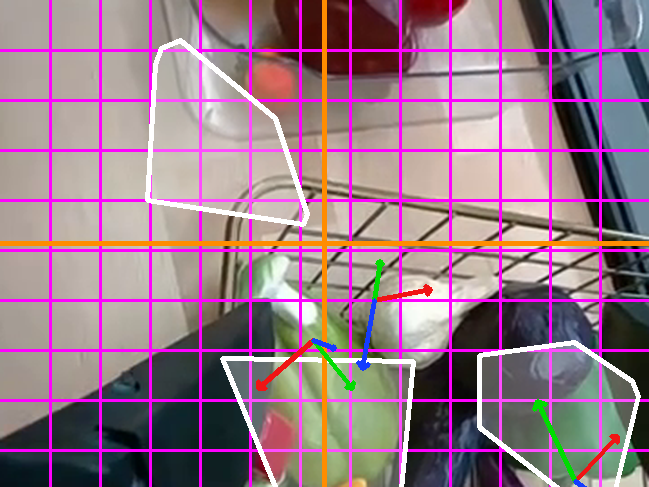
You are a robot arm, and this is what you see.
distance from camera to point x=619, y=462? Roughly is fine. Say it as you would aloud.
Twenty-nine centimetres
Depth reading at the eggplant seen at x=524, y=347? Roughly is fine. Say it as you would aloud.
Twenty-six centimetres
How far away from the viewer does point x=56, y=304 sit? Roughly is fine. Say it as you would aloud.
Twenty-nine centimetres
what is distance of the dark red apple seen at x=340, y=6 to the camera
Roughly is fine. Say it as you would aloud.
Thirty centimetres
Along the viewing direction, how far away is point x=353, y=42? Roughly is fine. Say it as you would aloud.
Thirty centimetres
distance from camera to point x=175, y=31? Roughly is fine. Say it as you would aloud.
Thirty-four centimetres
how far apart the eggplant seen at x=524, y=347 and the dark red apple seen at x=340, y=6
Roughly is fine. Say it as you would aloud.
Nineteen centimetres
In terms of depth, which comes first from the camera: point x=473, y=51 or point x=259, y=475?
Point x=259, y=475
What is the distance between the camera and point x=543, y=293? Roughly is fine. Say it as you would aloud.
Twenty-seven centimetres
